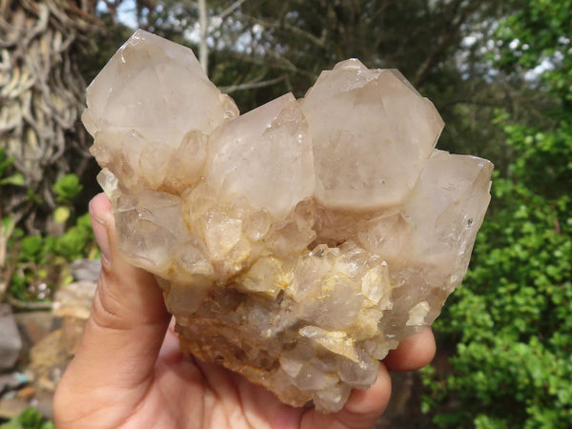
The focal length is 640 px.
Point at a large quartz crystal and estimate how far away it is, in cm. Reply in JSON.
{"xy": [286, 214], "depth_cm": 19.4}
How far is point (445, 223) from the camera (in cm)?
20.3
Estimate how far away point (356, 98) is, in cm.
19.0
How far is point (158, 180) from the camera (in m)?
0.195
